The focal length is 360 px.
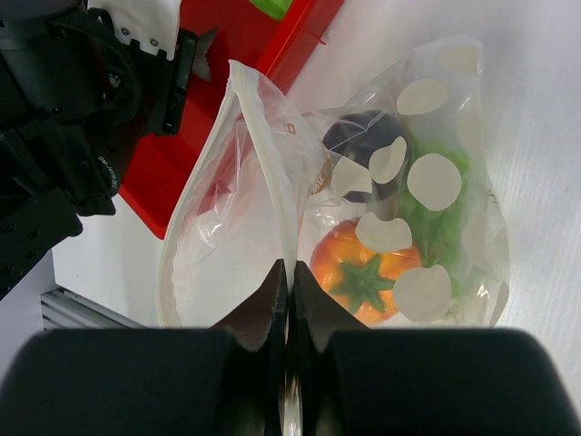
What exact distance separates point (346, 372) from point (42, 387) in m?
0.027

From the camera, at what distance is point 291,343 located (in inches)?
4.12

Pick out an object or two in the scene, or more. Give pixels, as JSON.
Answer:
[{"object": "orange tomato", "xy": [363, 268]}]

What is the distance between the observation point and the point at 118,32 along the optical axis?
24.0 centimetres

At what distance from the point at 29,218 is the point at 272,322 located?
0.179 meters

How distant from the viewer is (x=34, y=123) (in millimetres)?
184

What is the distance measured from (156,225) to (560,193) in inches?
13.70

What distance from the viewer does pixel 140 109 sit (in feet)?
0.859

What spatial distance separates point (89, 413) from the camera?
0.096ft

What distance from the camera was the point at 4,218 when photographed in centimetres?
18.1

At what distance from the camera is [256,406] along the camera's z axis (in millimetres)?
56

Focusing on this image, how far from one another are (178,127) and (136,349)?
0.332m

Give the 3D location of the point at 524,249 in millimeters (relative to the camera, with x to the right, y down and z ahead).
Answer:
(183, 22, 280)

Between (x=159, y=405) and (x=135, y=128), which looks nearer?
(x=159, y=405)

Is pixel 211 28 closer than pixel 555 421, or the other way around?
pixel 555 421

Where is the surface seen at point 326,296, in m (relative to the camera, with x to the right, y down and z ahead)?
(0.009, 0.021, 0.102)

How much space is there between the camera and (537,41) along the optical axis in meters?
0.249

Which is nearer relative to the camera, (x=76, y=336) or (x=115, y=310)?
(x=76, y=336)
